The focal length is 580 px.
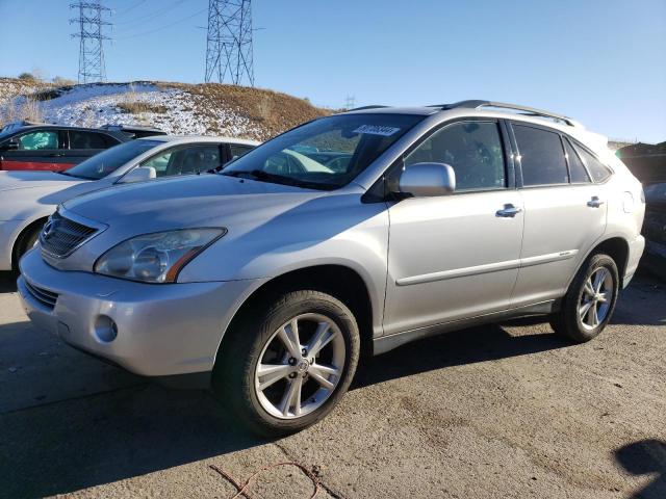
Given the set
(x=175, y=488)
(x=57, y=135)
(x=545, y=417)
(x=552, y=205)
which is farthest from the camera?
(x=57, y=135)

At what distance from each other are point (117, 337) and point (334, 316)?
1081 mm

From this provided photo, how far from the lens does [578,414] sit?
3535mm

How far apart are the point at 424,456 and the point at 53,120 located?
30864 millimetres

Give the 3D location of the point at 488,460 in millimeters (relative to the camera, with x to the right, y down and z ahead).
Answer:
(791, 1072, 2961)

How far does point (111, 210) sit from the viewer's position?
118 inches

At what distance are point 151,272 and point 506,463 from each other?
1.98 m

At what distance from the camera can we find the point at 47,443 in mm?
2838

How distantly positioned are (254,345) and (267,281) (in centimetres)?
31

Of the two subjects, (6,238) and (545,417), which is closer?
(545,417)

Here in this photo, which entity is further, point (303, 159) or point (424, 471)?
point (303, 159)

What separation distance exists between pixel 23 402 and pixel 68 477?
0.85 m

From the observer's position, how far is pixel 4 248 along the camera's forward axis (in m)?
5.25

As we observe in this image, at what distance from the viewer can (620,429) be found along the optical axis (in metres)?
3.39

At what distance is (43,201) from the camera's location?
5.43m

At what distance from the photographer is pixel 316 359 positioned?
3193mm

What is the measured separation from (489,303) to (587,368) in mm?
1065

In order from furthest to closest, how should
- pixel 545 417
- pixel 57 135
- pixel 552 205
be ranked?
pixel 57 135 → pixel 552 205 → pixel 545 417

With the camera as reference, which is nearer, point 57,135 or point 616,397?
point 616,397

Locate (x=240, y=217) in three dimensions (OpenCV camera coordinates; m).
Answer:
(-0.45, -0.16, 2.84)

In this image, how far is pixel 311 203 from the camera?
3.07 meters

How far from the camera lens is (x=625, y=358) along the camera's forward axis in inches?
180

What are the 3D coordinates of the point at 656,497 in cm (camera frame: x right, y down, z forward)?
(153, 117, 275)
